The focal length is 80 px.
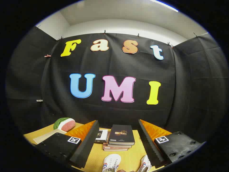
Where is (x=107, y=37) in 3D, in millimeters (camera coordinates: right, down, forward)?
(-123, -820, 938)

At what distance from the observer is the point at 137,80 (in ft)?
2.97

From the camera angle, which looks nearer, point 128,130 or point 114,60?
point 128,130

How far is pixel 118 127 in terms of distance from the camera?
580 mm

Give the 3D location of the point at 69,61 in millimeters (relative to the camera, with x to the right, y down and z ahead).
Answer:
(-626, -396, 922)

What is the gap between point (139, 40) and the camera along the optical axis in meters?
0.96

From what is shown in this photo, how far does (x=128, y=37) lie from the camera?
959mm

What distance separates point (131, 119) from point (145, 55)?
986 millimetres

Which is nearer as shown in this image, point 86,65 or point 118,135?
point 118,135

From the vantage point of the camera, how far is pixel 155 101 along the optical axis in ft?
2.89

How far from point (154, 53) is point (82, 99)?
123.1 centimetres

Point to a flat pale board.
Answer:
(45, 136)

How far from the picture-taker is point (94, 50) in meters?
0.93

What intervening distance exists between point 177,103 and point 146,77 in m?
0.64

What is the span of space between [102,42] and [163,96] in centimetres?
118.9

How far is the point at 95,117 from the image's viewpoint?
0.88 m

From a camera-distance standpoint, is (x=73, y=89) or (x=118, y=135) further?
(x=73, y=89)

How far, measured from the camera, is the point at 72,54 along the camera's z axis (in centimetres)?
92.6
